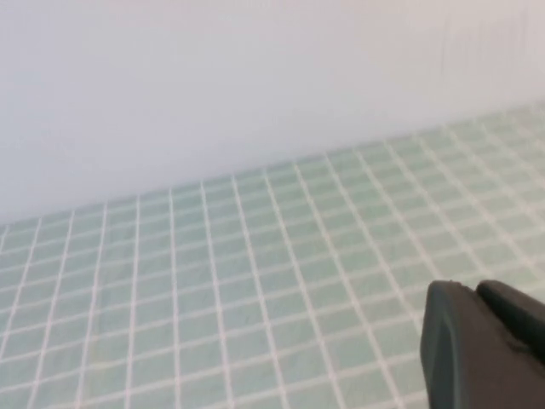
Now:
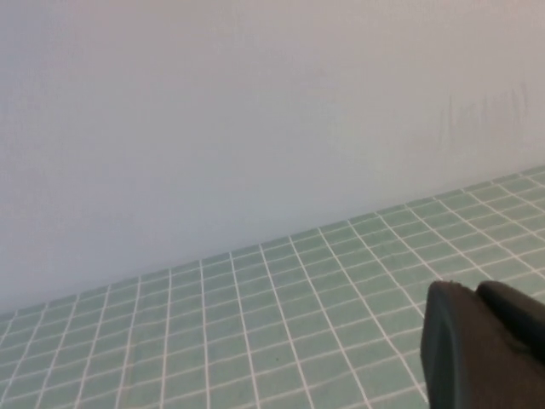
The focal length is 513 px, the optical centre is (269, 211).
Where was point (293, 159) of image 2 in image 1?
[272, 90]
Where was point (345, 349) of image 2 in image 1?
[314, 314]
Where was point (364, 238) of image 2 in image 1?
[341, 178]
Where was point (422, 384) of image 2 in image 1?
[390, 365]
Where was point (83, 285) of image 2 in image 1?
[45, 210]
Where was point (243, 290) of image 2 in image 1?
[214, 233]
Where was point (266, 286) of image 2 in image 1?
[237, 230]
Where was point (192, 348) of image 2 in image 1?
[160, 298]
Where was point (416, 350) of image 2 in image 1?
[384, 323]
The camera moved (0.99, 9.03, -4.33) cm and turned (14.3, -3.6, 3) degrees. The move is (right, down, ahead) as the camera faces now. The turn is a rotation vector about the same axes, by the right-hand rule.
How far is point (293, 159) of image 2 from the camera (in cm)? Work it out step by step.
Same point in image 1: (272, 90)
Lens distortion: small
With the camera's turn undone = (272, 90) rotated by (-14.3, 3.6, -3) degrees = (301, 219)
Disparity in y = 219 - 159 = 60 px
Pixels from centre = 219 - 211 = 8 px
Depth = (focal length × move down - pixels from centre × move ahead) / disparity = (513 × 9.03 - 8 × (-4.33)) / 60 = (4632.39 - (-34.64)) / 60 = 4667.03 / 60 = 77.8 cm
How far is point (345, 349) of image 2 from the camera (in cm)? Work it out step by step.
Same point in image 1: (314, 314)
Lens distortion: small
With the camera's turn undone = (314, 314) rotated by (-14.3, 3.6, -3) degrees = (362, 455)
Disparity in y = 455 - 349 = 106 px
Pixels from centre = 455 - 211 = 244 px
Depth = (focal length × move down - pixels from centre × move ahead) / disparity = (513 × 9.03 - 244 × (-4.33)) / 106 = (4632.39 - (-1056.52)) / 106 = 5688.91 / 106 = 53.7 cm
